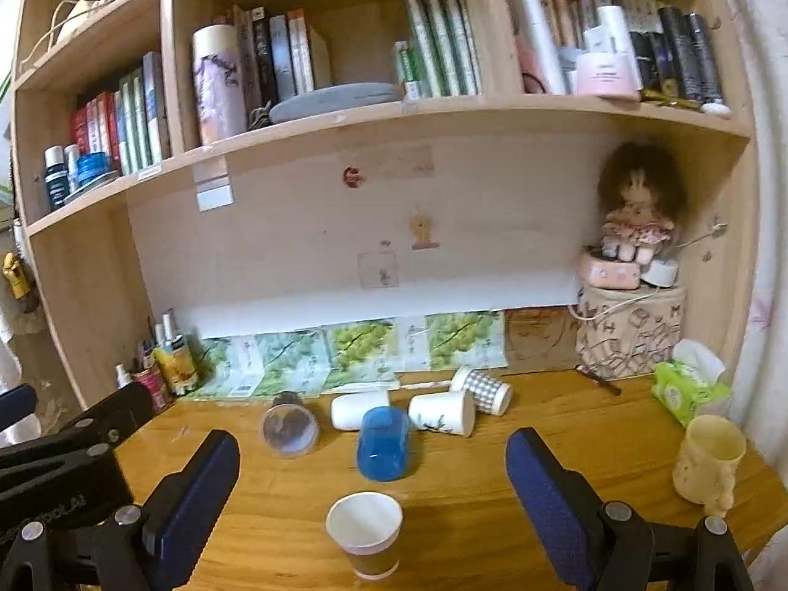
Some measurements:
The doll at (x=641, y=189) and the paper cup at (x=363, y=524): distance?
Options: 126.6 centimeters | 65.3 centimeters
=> 65.3 centimeters
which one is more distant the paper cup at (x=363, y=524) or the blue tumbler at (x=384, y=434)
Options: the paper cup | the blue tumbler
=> the blue tumbler
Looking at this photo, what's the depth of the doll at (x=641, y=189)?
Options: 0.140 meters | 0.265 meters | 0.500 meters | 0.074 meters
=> 0.500 meters
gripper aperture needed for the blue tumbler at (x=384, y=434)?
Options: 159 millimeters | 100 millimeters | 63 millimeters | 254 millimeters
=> 63 millimeters
